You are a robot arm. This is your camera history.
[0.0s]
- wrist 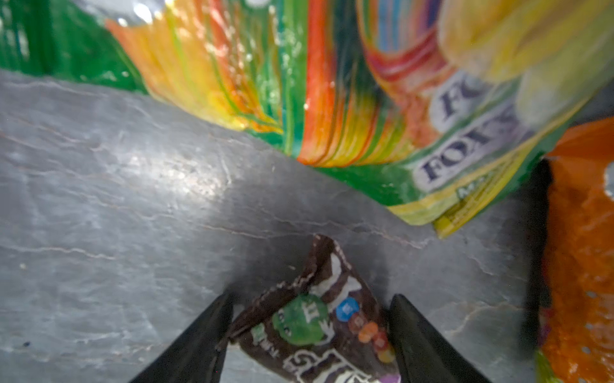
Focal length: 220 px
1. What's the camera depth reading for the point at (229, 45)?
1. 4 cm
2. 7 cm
1
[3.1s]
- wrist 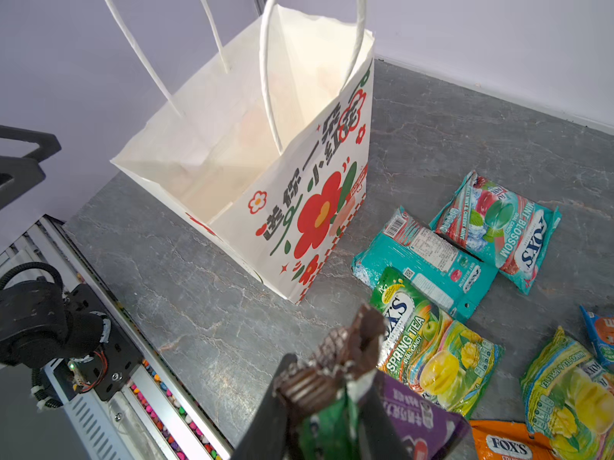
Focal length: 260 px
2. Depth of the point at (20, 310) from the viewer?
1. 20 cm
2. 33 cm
2
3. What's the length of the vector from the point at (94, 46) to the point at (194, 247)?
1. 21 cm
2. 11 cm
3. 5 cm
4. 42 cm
4
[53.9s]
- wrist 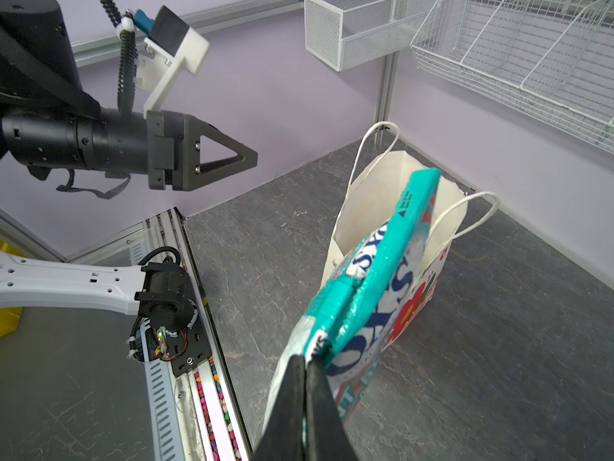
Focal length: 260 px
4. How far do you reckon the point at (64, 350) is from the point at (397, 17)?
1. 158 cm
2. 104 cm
2
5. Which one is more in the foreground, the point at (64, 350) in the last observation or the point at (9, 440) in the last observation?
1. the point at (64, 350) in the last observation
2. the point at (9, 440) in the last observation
2
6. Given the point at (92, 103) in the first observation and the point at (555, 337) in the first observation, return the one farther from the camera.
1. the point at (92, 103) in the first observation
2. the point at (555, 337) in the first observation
2
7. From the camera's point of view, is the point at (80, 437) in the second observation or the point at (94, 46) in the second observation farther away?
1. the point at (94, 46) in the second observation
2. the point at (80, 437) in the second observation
1
